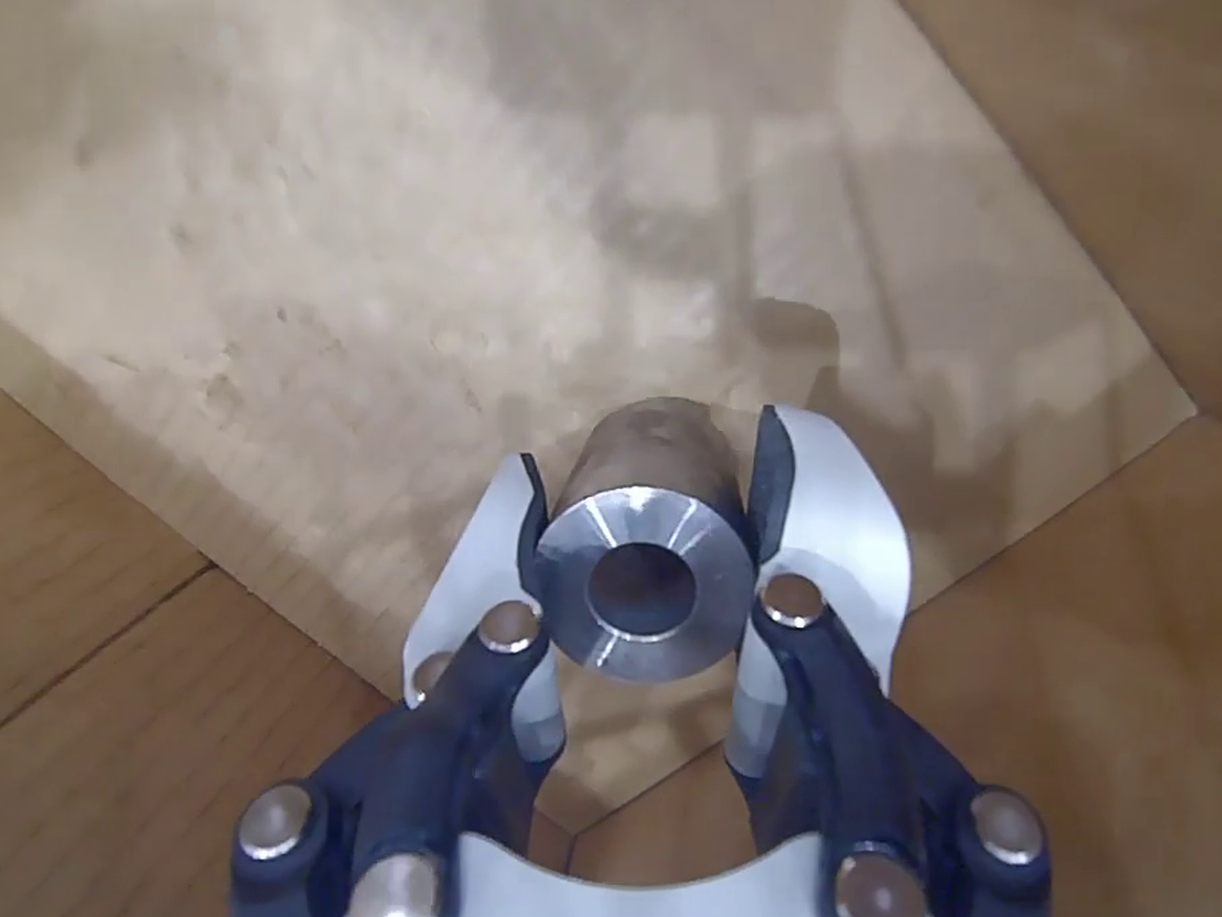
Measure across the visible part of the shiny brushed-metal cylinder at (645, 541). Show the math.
Actual size ≈ 3.3 cm
Opposite edges: (539, 562), (746, 523)
Size in the image = sqrt((746 - 539)^2 + (562 - 523)^2) = 211 px
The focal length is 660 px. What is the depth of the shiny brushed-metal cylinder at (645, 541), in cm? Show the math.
Distance from the camera = focal length * actual size / size in the image = 660 * 3.3 / 211 = 10.3 cm
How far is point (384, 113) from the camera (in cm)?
13.9
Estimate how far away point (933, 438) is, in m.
0.15
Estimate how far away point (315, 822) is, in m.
0.07
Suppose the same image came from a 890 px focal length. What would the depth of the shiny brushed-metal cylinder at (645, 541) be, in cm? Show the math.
Distance from the camera = focal length * actual size / size in the image = 890 * 3.3 / 211 = 13.9 cm
